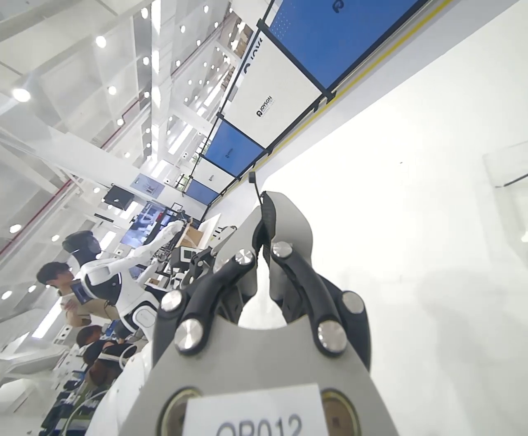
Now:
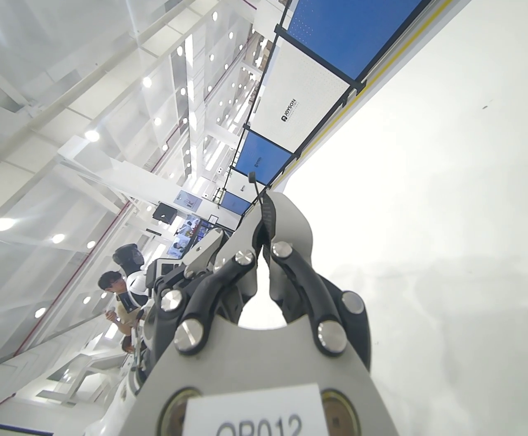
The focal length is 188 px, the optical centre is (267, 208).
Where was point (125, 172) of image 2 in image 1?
[67, 145]
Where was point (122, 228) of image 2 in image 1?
[59, 211]
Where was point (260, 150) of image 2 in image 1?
[232, 141]
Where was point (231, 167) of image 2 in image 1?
[200, 154]
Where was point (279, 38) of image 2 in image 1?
[261, 33]
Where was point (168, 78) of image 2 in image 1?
[128, 42]
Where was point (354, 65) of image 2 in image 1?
[328, 75]
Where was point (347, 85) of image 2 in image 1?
[319, 92]
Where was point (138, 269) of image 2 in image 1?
[93, 258]
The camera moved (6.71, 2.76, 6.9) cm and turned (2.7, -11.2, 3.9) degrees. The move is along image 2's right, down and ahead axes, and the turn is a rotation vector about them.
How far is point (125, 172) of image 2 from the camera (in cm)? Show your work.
Match in image 1: (67, 145)
Lens distortion: too large to triangulate
Estimated depth ≈ 414.8 cm
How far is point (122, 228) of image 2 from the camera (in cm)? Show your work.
Match in image 1: (59, 211)
Lens distortion: too large to triangulate
Estimated depth ≈ 546.2 cm
